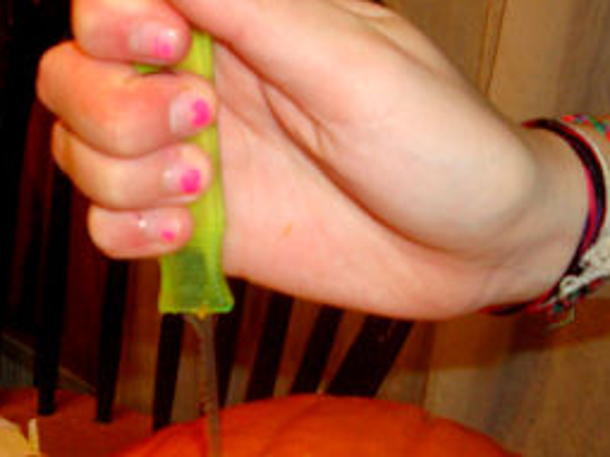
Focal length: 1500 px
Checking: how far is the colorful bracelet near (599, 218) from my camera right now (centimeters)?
It's 46.5 centimeters away.
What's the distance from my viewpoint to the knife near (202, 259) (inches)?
Depth: 14.6 inches.
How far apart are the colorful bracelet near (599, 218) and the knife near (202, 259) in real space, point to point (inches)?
roughly 6.0 inches
